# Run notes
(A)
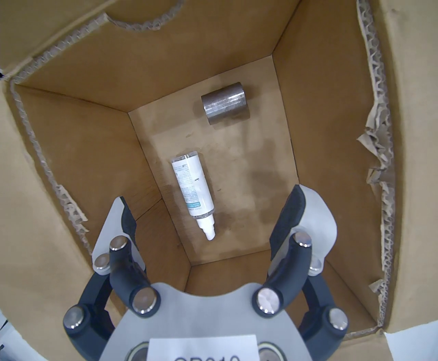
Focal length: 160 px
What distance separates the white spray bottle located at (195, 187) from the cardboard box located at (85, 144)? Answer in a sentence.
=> A straight line from the white spray bottle located at (195, 187) to the cardboard box located at (85, 144) would be 13.2 centimeters long.
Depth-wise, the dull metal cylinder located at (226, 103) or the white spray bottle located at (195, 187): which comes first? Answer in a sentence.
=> Of the white spray bottle located at (195, 187) and the dull metal cylinder located at (226, 103), the one nearer the lens is the dull metal cylinder.
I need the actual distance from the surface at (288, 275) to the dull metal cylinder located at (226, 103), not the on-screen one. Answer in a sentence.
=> Taking depth into account, the surface at (288, 275) and the dull metal cylinder located at (226, 103) are 19.0 centimeters apart.
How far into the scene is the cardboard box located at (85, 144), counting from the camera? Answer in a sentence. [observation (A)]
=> From the lens, the cardboard box located at (85, 144) is about 15.9 centimeters away.
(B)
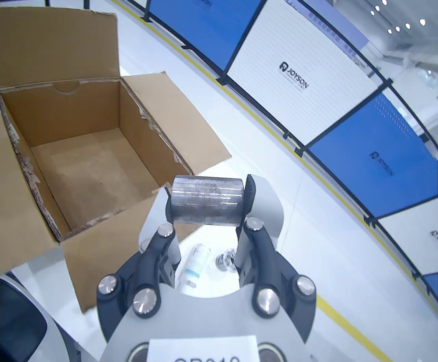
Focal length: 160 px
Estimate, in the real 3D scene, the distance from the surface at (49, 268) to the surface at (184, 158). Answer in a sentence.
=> The real-world distance between the surface at (49, 268) and the surface at (184, 158) is approximately 31.5 centimeters.
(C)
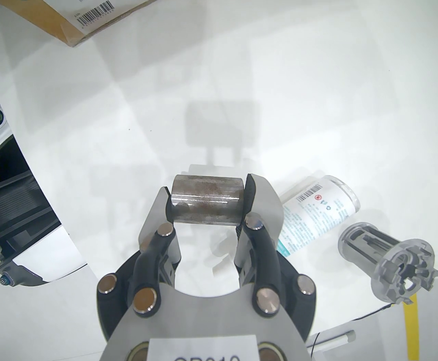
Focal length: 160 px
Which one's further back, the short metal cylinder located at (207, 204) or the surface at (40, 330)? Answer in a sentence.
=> Ranking the short metal cylinder located at (207, 204) and the surface at (40, 330) by depth, the farther comes out as the surface at (40, 330).
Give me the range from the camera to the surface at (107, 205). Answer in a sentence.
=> The camera's distance to the surface at (107, 205) comes out to 18.0 centimeters.
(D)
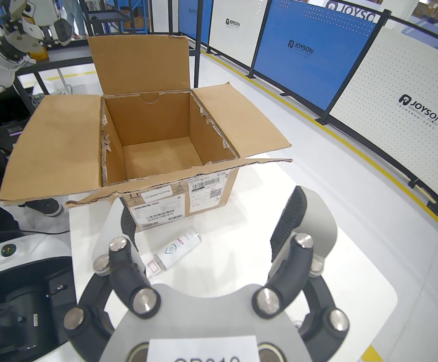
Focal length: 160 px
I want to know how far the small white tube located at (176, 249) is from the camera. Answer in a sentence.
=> The small white tube located at (176, 249) lies at roughly 34.1 centimeters from the camera.
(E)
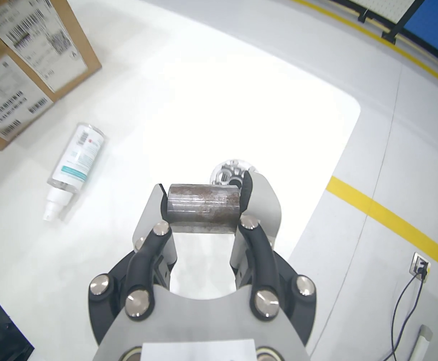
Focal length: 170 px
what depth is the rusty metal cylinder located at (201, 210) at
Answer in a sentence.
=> The camera sees the rusty metal cylinder located at (201, 210) at a depth of 11.0 centimeters.
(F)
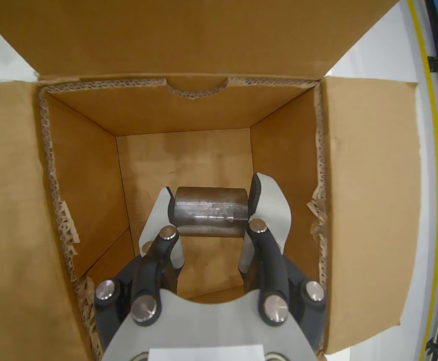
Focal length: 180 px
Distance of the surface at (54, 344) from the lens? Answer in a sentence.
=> By my estimate, the surface at (54, 344) is 11.7 centimeters from the camera.
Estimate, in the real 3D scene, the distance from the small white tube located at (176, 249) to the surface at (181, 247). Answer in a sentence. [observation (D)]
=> Going straight from the small white tube located at (176, 249) to the surface at (181, 247) covers 1.1 centimeters.
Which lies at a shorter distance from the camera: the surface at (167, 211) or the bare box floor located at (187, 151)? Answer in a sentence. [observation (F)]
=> Looking at the surface at (167, 211) and the bare box floor located at (187, 151), the camera sits closer to the surface at (167, 211).
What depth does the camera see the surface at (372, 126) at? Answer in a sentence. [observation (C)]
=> The surface at (372, 126) is at a depth of 14.3 centimeters.
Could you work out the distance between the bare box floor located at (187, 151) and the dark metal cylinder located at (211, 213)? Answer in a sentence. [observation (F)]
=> The distance separating the bare box floor located at (187, 151) and the dark metal cylinder located at (211, 213) is roughly 20.2 centimeters.
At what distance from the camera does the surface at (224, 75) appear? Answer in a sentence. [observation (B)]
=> Along the camera's viewing axis, the surface at (224, 75) is 229.3 centimeters out.
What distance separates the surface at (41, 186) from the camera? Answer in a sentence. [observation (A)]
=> Along the camera's viewing axis, the surface at (41, 186) is 11.8 centimeters out.
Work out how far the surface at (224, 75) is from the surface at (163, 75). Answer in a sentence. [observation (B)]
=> distance from the surface at (224, 75) to the surface at (163, 75) is roughly 226.0 centimeters
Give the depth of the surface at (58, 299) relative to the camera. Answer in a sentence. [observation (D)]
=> Seen from the camera, the surface at (58, 299) lies at a depth of 53.5 centimeters.
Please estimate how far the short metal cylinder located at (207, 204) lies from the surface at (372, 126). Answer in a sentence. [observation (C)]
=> As the crow flies, the short metal cylinder located at (207, 204) to the surface at (372, 126) is 17.1 centimeters.
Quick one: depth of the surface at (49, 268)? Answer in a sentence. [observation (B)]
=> The z-distance from the camera to the surface at (49, 268) is 28.5 centimeters.
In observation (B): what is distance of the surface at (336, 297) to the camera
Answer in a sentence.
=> The camera is separated from the surface at (336, 297) by 135.8 centimeters.
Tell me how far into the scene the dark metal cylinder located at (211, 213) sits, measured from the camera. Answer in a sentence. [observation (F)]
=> The camera's distance to the dark metal cylinder located at (211, 213) comes out to 10.9 centimeters.
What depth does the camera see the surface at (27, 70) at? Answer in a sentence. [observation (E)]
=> The surface at (27, 70) has a depth from the camera of 21.3 centimeters.
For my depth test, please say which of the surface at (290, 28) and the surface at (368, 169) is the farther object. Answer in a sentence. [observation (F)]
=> Between the surface at (290, 28) and the surface at (368, 169), the one lying at greater depth is the surface at (368, 169).
